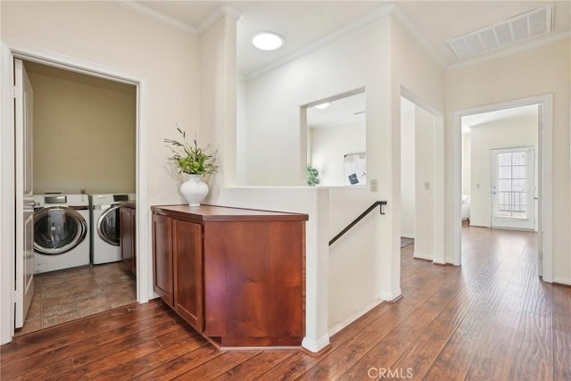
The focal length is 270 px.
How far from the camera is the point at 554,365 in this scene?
159 cm

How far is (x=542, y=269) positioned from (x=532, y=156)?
4.72m

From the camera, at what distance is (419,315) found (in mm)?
2230

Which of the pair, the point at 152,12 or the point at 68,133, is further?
the point at 68,133

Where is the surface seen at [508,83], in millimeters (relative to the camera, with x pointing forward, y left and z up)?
(3270, -2718, 1302)

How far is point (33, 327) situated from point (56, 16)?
237cm

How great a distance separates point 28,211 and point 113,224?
4.89 feet

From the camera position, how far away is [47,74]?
11.6 feet

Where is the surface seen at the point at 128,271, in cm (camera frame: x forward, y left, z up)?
(333, 195, -100)

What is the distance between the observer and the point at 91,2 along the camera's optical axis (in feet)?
7.27

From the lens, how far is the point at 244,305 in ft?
5.71

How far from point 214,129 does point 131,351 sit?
190cm

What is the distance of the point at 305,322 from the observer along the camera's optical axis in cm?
176

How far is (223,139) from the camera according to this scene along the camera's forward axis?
255cm

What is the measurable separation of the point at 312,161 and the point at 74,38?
5.77 metres

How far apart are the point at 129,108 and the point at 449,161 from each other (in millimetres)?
4846

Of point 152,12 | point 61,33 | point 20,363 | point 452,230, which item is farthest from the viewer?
point 452,230

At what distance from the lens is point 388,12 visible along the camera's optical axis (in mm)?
2494

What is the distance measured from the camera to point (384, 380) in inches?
57.9

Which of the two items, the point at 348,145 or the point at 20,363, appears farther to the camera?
the point at 348,145

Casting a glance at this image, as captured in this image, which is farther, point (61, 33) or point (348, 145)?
point (348, 145)

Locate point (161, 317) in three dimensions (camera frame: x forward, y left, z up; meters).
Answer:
(2.20, 1.02, -1.04)

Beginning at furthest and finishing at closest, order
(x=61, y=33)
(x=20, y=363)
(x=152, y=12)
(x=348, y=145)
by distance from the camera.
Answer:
(x=348, y=145)
(x=152, y=12)
(x=61, y=33)
(x=20, y=363)
